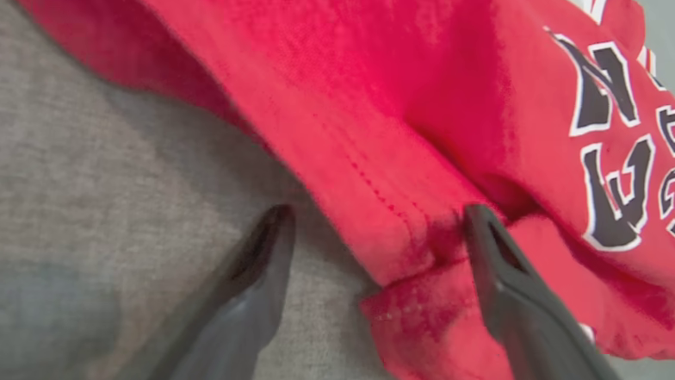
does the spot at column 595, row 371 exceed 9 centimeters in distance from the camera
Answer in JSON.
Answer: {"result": false}
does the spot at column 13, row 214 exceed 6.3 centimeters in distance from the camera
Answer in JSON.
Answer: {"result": true}
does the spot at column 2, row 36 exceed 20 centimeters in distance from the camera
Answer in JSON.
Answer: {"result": false}
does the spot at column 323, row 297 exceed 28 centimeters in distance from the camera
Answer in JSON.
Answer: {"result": false}
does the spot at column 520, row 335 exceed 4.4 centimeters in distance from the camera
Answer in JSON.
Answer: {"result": true}
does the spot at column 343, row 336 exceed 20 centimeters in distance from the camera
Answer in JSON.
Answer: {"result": false}
